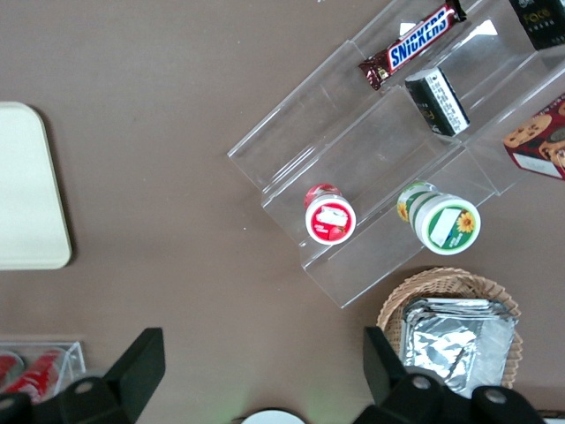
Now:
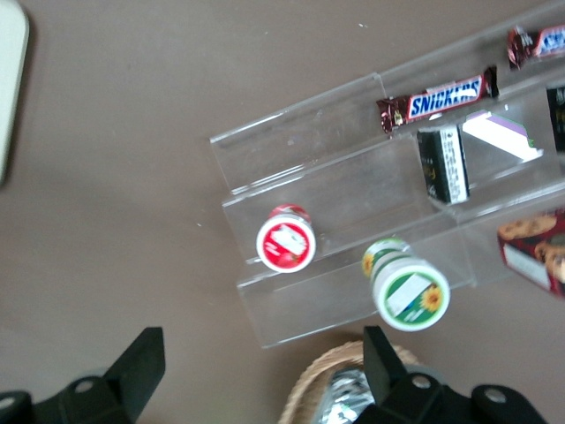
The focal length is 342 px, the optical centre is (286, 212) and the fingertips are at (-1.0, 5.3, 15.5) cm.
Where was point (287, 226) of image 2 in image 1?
[326, 206]
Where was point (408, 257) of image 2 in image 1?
[435, 196]
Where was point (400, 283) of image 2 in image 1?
[436, 220]
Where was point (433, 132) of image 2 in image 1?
[419, 79]
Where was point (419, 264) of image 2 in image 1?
[447, 199]
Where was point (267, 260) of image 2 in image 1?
[320, 238]
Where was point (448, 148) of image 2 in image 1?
[437, 89]
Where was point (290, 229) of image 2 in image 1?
[329, 208]
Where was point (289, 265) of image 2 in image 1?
[339, 236]
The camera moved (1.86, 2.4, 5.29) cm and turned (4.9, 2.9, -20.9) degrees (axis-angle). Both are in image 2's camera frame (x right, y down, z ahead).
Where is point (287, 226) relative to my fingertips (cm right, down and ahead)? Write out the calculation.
In image 1: (326, 206)
Lens distortion: small
Without the rotation = (326, 206) rotated by (-4.9, -2.9, 20.9) degrees = (303, 246)
Parallax in y = 246 - 226 = 20 px
Pixels from centre = 246 - 212 = 34 px
Depth = (focal length * move down - pixels from centre * move ahead) / parallax = (342 * 2.4 - 34 * 5.29) / 20 = (820.8 - 179.86) / 20 = 640.94 / 20 = 32.0 cm
Right of the camera = (x - centre x) * depth / focal length = (287 - 286) * 32.0 / 342 = 0.1 cm
Down from the camera = (y - centre y) * depth / focal length = (226 - 212) * 32.0 / 342 = 1.3 cm
From the fingertips = (right, down, depth) - fingertips = (0.1, 1.3, 32.0) - (-1.0, 5.3, 15.5) = (1.1, -4.0, 16.5) cm
Would closing now pinch that exact spot? no
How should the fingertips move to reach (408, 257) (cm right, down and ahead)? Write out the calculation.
In image 1: (435, 196)
Lens distortion: small
Without the rotation = (435, 196) rotated by (-4.9, -2.9, 20.9) degrees = (407, 275)
Parallax in y = 275 - 257 = 18 px
Pixels from centre = 275 - 212 = 63 px
Depth = (focal length * move down - pixels from centre * move ahead) / parallax = (342 * 2.4 - 63 * 5.29) / 18 = (820.8 - 333.27) / 18 = 487.53 / 18 = 27.1 cm
Right of the camera = (x - centre x) * depth / focal length = (408 - 286) * 27.1 / 342 = 9.7 cm
Down from the camera = (y - centre y) * depth / focal length = (257 - 212) * 27.1 / 342 = 3.6 cm
From the fingertips = (right, down, depth) - fingertips = (9.7, 3.6, 27.1) - (-1.0, 5.3, 15.5) = (10.7, -1.7, 11.6) cm
Would closing now pinch that exact spot? no
